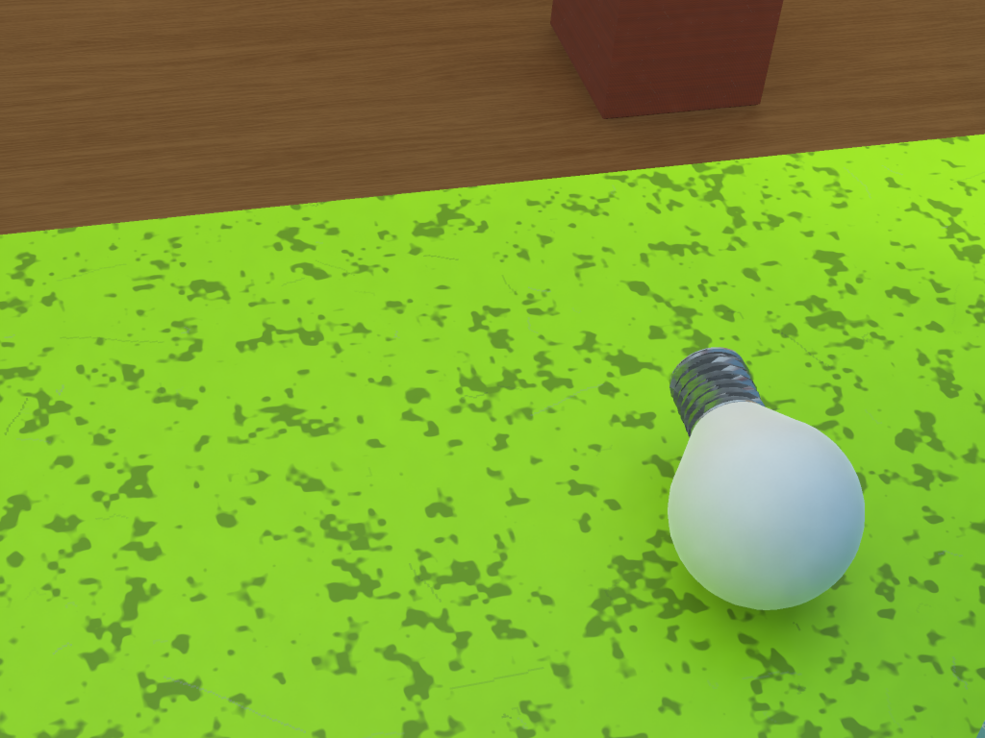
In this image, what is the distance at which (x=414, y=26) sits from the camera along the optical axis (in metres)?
2.29

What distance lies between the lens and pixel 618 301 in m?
0.60

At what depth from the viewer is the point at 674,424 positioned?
1.810 ft

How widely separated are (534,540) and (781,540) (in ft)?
0.28

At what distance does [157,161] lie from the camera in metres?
2.02

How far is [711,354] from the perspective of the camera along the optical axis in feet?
1.70

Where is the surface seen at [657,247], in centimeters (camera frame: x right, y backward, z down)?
(6.2, -62.1, -4.6)

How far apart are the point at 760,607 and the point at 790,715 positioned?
0.03 m

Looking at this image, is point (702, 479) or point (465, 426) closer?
point (702, 479)

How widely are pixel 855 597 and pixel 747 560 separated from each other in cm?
5.8

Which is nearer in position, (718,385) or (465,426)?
(718,385)

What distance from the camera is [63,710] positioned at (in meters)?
0.45

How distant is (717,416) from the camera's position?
0.49m

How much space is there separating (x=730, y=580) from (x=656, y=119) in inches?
69.04

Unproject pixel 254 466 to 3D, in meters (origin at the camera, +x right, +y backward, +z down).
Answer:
(-0.075, -0.522, 0.031)

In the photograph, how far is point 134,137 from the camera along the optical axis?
80.74 inches

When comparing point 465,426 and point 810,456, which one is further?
point 465,426
